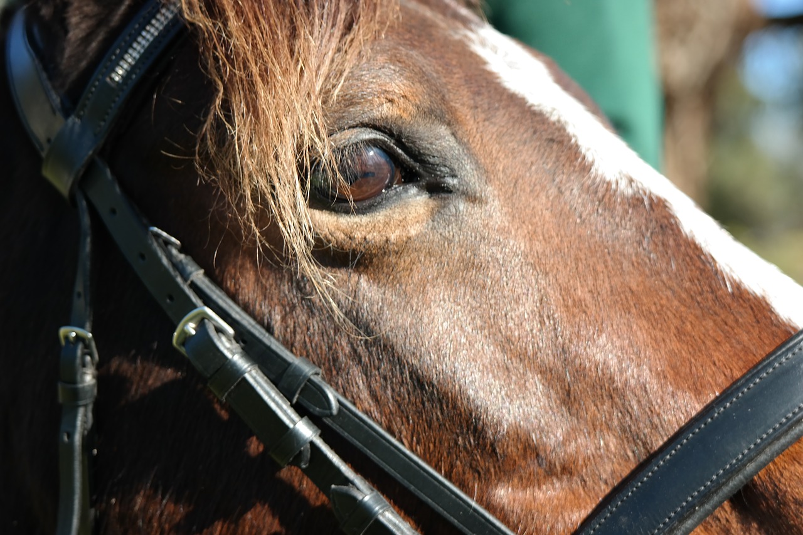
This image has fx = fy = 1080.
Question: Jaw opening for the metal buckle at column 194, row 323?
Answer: 2.2 cm

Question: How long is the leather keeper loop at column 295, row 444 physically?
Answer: 2.2 cm

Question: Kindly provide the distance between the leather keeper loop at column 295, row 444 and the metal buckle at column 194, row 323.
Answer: 6.9 cm

